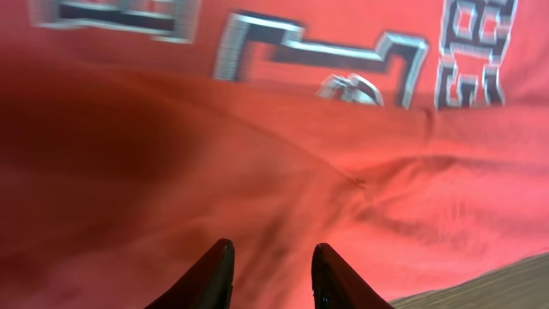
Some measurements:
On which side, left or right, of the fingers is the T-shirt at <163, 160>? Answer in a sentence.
With the gripper as reference, the T-shirt at <163, 160> sits to the left.
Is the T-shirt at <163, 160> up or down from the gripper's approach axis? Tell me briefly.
Go up.
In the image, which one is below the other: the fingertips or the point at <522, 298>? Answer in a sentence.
The point at <522, 298> appears below the fingertips in the image.
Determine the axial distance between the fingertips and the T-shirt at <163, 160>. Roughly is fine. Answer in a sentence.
Projected onto the approach axis, the distance from the fingertips to the T-shirt at <163, 160> comes to 3cm.
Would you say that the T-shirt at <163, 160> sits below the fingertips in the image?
No.
